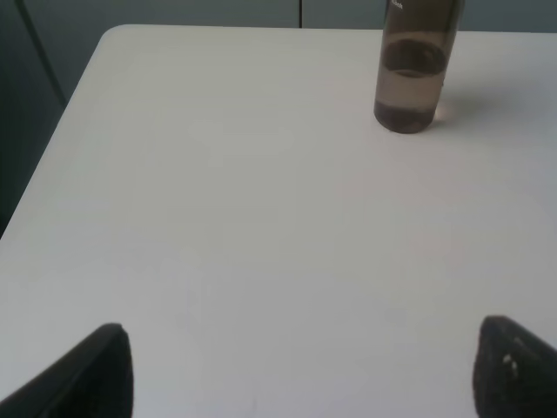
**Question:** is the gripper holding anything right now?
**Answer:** no, nothing

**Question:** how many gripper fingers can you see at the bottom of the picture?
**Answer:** two

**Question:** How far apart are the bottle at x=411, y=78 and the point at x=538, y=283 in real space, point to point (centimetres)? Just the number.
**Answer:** 19.0

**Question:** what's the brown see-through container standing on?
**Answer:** a white table

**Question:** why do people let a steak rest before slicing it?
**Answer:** resting helps the meat hold on to its juices when you cut it.

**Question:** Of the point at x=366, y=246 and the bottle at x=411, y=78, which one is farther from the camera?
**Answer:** bottle at x=411, y=78

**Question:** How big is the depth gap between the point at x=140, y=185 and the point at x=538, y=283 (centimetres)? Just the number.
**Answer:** 7.2

